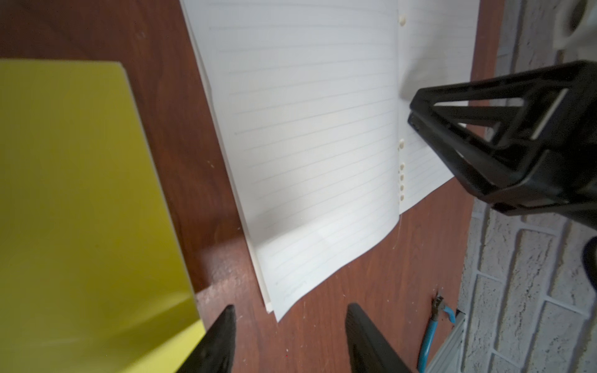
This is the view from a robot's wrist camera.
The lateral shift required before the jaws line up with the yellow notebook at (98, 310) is 2.9 inches to the left.
